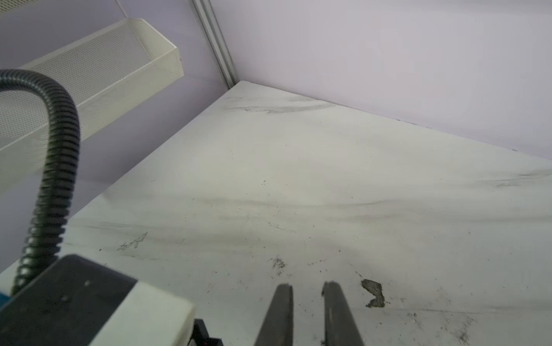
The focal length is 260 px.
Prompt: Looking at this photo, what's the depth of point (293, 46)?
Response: 51.0 centimeters

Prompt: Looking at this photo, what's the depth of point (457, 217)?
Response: 31.1 centimeters

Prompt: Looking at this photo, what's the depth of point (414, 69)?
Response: 36.7 centimeters

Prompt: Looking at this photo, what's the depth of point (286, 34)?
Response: 50.3 centimeters

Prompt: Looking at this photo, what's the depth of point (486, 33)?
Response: 27.8 centimeters

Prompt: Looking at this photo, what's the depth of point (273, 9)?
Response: 48.5 centimeters

